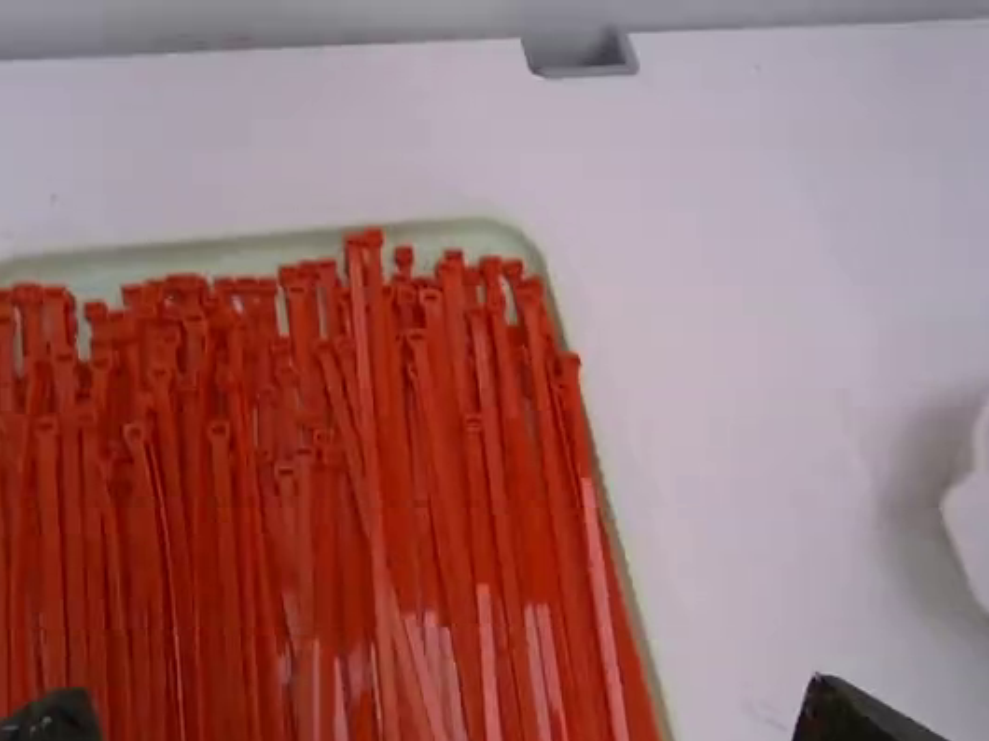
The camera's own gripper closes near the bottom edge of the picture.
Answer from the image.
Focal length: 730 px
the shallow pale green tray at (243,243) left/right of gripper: Left
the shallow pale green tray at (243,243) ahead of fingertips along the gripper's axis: 27.5 centimeters
